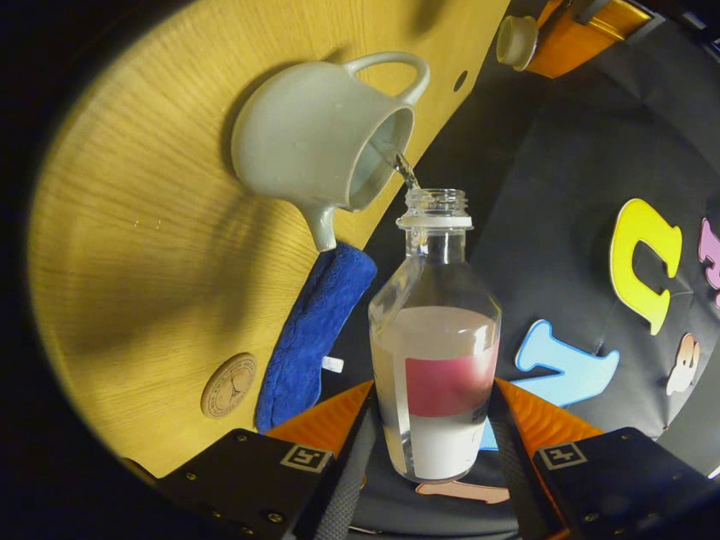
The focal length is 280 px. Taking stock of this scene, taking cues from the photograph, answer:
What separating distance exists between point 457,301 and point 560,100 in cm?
68.1

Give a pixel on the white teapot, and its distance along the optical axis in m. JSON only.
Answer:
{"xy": [310, 143], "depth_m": 0.102}

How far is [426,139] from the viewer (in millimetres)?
452

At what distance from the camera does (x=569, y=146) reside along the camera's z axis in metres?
0.400

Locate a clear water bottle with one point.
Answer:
(437,334)

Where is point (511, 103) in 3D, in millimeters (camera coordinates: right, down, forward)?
(300, -423, 416)

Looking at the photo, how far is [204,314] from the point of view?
179mm

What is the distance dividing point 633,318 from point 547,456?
0.633 m

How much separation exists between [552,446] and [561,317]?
473 millimetres

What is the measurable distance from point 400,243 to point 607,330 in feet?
1.616

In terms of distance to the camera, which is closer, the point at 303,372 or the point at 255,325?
the point at 255,325

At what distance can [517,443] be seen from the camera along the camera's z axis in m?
0.067

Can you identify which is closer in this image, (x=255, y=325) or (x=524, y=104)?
(x=255, y=325)

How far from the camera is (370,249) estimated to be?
0.490m

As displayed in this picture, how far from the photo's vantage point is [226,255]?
178 mm

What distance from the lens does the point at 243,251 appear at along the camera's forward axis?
0.640ft

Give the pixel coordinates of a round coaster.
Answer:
(227, 384)

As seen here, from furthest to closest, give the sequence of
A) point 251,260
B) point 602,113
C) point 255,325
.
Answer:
point 602,113 > point 255,325 > point 251,260

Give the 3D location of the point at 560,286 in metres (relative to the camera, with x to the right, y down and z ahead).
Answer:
(0.371, 0.039, 0.405)

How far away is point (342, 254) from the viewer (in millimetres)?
330
